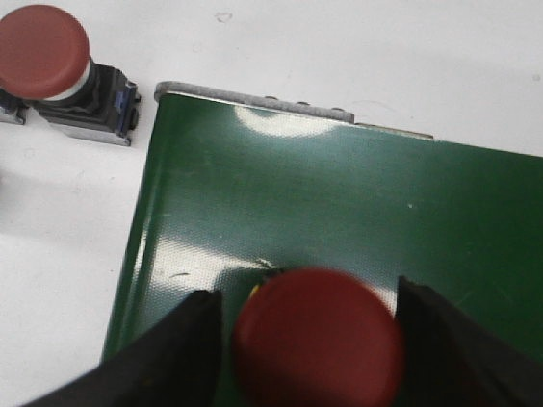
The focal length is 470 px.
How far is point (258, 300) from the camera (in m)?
0.11
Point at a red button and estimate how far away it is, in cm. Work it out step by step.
Position in the image: (320, 350)
Edge pixels: (233, 353), (402, 353)
Size in pixels = 402 − 233 = 169 px
Real size ≈ 3.8 cm
Distance = focal length × real size / size in pixels = 470 × 3.8 / 169 = 10.6 cm
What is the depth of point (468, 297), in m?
0.18
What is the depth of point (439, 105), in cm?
26.8
